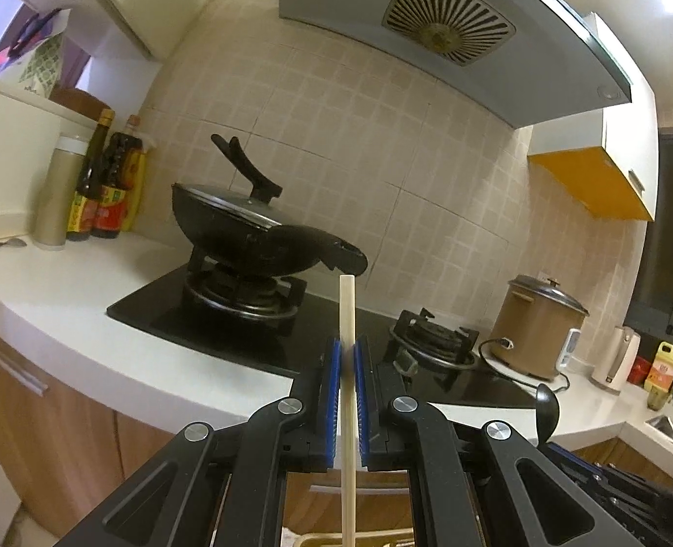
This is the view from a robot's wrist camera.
Question: Please tell me the depth of the surface at x=563, y=273 as seen from the camera.
Answer: 1.007 m

Question: Can you tell me whether the surface at x=277, y=416 or the surface at x=189, y=349 is closer to the camera?
Answer: The surface at x=277, y=416

Question: Looking at this photo, what's the depth of the surface at x=259, y=230?
Answer: 0.382 m

Question: Checking: how far is the surface at x=132, y=197 from my camera right now?
Answer: 0.650 m

Question: Looking from the camera, how much further away is the surface at x=468, y=230 than the surface at x=162, y=292?
Answer: 0.485 m

Question: How distant is the surface at x=468, y=230 from the surface at x=277, y=416?
Answer: 0.943 m

